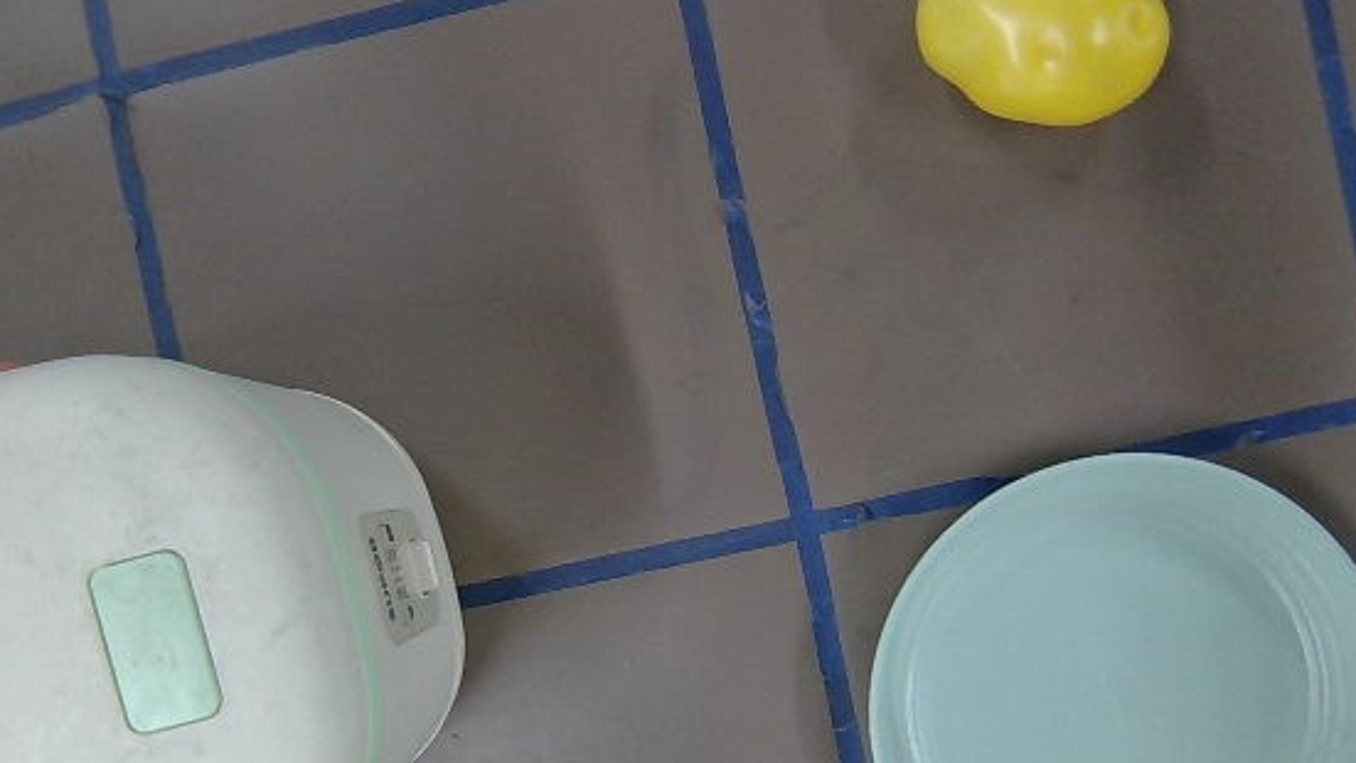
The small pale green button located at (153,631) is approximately 2.5 cm in width.
